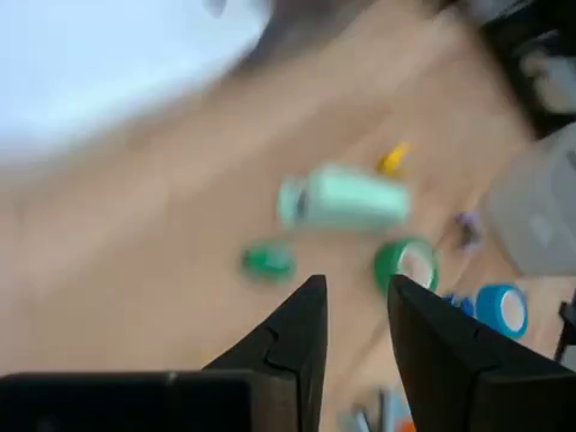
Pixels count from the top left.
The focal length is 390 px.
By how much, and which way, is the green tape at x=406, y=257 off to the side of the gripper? 6.8 cm to the right
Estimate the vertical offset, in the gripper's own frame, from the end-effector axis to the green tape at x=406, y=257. 9.8 cm down
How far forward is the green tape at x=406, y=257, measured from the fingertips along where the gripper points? About 22.7 cm
